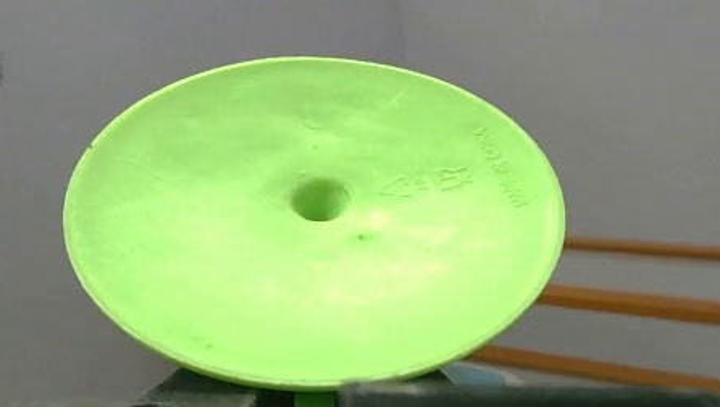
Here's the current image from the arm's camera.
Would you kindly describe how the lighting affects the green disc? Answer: The green disc is brightly lit and looks washed out in places.
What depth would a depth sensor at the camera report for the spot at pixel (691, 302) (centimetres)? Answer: 42.2 centimeters
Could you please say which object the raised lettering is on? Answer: On the green disc
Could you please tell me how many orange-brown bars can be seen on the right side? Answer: Three bars
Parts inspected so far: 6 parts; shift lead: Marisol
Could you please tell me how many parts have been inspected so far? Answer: So far, 6 parts have been inspected.
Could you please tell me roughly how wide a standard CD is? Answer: A standard CD is about 12 centimetres across.
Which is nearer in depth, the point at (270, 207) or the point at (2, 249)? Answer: the point at (270, 207)
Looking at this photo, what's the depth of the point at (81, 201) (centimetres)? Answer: 10.5 centimeters
